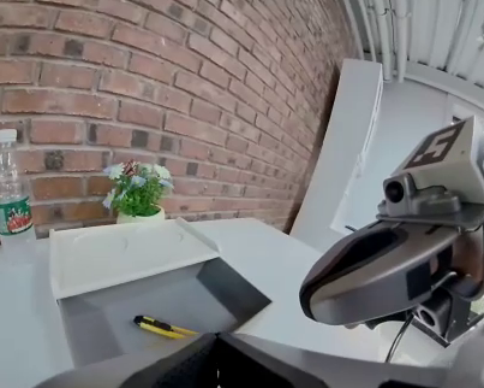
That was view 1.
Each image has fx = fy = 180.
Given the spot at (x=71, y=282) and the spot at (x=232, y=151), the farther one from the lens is the spot at (x=232, y=151).
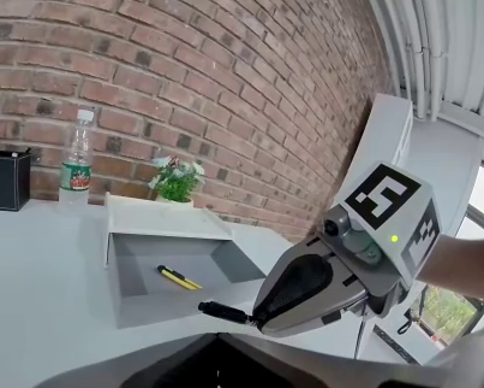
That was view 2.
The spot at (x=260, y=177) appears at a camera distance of 81.2 centimetres.
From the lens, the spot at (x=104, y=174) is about 41.2 centimetres away.
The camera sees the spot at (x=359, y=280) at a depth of 13.1 centimetres.
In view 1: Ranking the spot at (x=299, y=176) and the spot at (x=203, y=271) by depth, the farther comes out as the spot at (x=299, y=176).
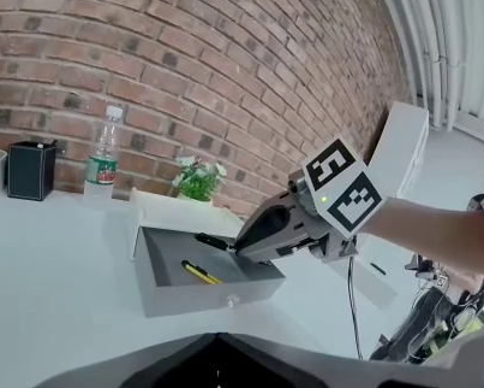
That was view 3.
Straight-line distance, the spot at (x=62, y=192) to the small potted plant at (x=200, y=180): 37.1 centimetres.
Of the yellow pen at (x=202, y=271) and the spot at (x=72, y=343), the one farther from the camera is the yellow pen at (x=202, y=271).
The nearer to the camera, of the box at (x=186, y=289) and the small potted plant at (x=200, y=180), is the box.
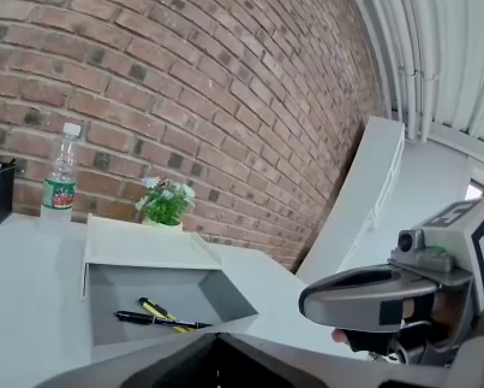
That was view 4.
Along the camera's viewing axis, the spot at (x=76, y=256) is 23.9 centimetres out.
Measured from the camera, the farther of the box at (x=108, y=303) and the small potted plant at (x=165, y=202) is the small potted plant.
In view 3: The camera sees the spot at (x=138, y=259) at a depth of 21.9 centimetres.
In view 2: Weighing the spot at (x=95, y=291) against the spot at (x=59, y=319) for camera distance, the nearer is the spot at (x=59, y=319).
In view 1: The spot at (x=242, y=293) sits 24.9 centimetres from the camera.
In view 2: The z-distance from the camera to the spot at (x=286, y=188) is 96.5 centimetres.
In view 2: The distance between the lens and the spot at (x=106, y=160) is 40.9 centimetres.
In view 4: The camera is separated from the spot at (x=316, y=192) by 116.5 centimetres.
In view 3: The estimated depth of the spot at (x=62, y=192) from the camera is 34.1 centimetres.
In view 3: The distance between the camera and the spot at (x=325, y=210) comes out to 17.5 centimetres.
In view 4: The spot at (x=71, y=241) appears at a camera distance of 26.9 centimetres.
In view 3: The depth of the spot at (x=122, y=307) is 15.7 centimetres.
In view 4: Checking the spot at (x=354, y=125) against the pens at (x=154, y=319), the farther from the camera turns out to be the spot at (x=354, y=125).
